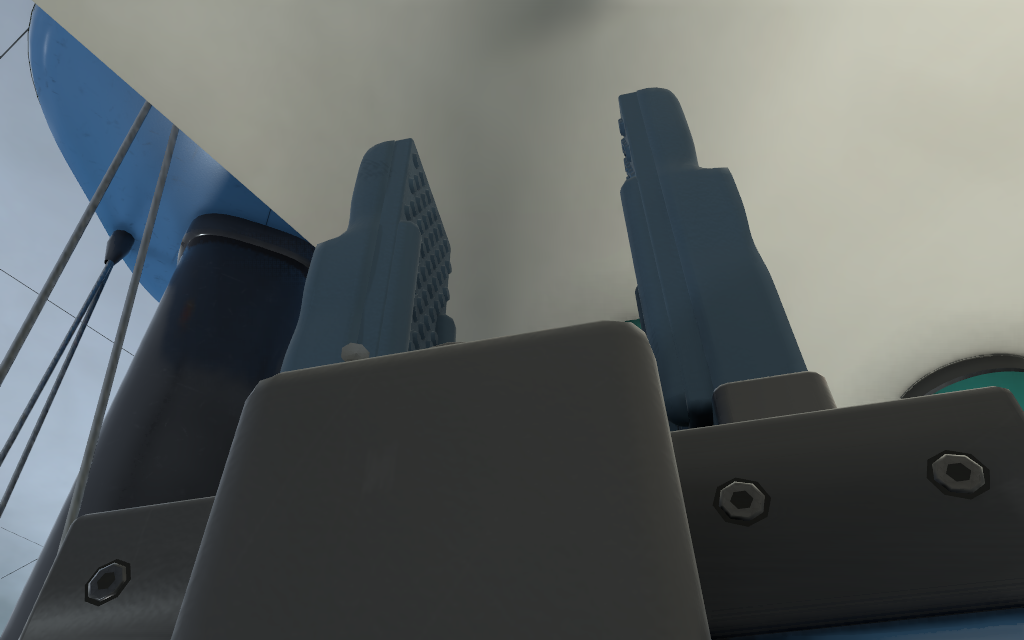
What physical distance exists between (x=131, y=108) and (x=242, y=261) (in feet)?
0.671

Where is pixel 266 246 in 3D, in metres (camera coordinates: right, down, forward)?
(-0.303, -0.091, 0.962)

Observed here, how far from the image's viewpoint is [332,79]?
0.923 feet

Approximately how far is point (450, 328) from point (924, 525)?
0.304ft

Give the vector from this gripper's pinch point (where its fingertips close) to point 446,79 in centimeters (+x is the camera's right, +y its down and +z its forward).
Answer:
(-2.7, -5.8, 12.6)

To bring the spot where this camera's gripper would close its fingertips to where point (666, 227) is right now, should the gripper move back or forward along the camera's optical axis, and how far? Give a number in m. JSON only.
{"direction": "back", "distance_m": 0.043}

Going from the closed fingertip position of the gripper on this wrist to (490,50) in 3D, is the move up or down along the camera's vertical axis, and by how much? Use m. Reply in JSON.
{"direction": "up", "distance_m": 0.066}

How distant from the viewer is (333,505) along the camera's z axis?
0.050 meters

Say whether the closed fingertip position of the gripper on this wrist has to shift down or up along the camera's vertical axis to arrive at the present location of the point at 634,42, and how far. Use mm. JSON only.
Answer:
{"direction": "up", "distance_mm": 68}

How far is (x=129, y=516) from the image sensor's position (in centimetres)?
8.2

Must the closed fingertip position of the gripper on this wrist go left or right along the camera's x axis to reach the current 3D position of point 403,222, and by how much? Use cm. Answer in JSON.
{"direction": "left", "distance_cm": 2.1}

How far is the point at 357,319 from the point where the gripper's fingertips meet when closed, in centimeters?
5.8

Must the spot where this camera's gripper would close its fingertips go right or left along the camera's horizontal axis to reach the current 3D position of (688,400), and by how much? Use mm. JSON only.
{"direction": "right", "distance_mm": 17}

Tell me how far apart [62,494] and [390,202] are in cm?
206.5

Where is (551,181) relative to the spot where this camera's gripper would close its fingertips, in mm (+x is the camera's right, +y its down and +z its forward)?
(13, -27, 156)

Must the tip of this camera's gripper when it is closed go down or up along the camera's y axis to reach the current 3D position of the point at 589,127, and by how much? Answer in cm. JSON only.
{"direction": "up", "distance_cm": 4.4}

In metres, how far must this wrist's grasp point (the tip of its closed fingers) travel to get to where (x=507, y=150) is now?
0.151

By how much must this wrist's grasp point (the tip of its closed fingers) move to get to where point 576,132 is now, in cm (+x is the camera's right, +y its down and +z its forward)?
(2.1, -4.3, 14.1)

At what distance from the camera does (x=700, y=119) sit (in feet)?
0.962

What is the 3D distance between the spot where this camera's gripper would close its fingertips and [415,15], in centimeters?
13.8
